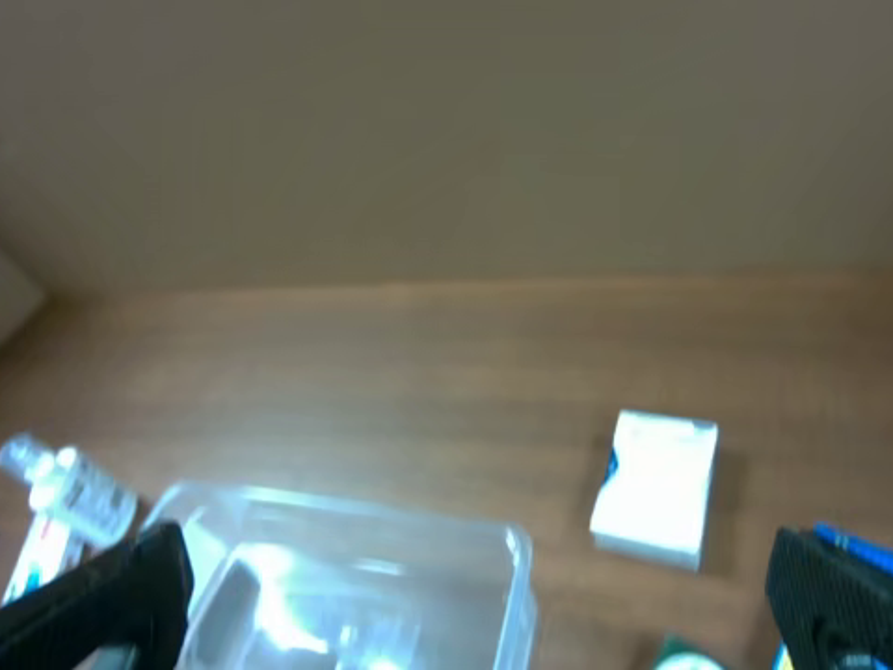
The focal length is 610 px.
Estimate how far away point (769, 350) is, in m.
0.578
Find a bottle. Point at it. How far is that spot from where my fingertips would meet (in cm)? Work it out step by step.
Where the fingertips would meet: pixel (493, 554), depth ~ 9.5 cm
Bottle: pixel (77, 494), depth ~ 55.4 cm
Ahead = object depth - fingertip depth = 55.4 - 9.5 = 45.9 cm
Right of the fingertips ~ -38.7 cm
Down from the fingertips ~ 11.5 cm
Straight-line distance = sqrt(ahead**2 + right**2 + down**2) = sqrt(45.9**2 + (-38.7)**2 + 11.5**2) = 61.1 cm
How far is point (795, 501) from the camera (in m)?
0.471
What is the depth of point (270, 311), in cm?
79.6
